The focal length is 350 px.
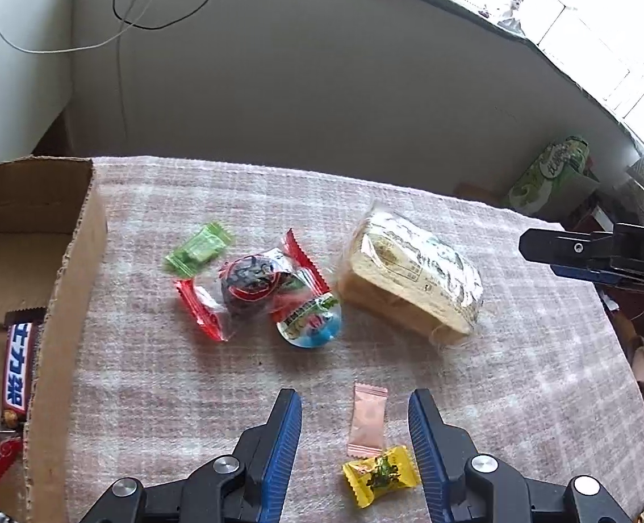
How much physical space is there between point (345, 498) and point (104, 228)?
235 millimetres

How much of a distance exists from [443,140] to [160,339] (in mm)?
761

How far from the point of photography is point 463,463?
0.070 meters

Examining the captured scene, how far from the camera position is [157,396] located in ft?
0.569

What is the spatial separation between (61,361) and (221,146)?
24.63 inches

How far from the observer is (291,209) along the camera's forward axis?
0.292 metres

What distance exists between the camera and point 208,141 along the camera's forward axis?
669 mm

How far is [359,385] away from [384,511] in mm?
83

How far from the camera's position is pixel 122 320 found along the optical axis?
193 millimetres

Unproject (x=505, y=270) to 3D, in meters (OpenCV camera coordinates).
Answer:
(0.194, 0.005, 0.335)

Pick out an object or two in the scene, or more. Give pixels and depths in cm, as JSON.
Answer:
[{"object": "jelly cup", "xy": [309, 321], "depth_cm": 21.1}, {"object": "cardboard box", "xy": [72, 295], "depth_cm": 15.3}, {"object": "green candy", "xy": [199, 247], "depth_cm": 23.6}, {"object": "pink sachet", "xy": [369, 427], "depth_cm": 19.4}, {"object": "red-wrapped dark sweet", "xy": [251, 285], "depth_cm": 19.9}, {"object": "yellow candy", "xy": [380, 473], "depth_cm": 16.9}]

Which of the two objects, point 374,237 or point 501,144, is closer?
point 374,237

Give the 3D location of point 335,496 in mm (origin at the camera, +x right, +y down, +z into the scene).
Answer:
(5, 130, 163)

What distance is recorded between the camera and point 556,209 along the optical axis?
82.3 centimetres

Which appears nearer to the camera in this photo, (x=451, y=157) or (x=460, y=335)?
(x=460, y=335)

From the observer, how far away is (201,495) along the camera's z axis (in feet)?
0.202

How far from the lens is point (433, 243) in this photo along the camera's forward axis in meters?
0.265

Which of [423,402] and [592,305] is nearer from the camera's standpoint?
[423,402]
